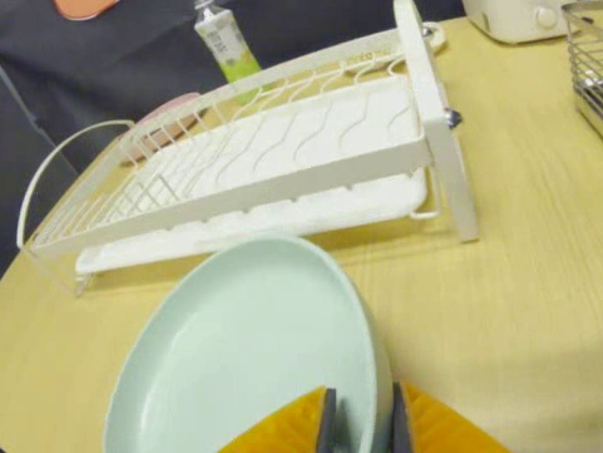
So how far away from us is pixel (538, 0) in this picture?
about 33.0 cm

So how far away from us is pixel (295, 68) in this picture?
about 39.4 cm

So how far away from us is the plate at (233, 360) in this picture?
about 20.3 cm

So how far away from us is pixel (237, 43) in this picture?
about 56.0 cm

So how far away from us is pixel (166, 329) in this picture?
about 23.7 cm

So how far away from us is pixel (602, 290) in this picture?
about 14.5 cm

